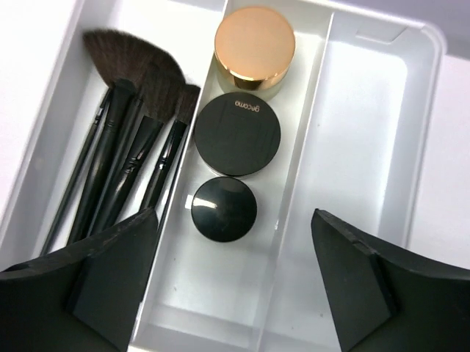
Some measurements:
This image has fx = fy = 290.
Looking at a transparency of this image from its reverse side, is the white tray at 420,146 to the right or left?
left

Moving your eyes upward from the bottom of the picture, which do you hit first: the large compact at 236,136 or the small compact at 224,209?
the small compact

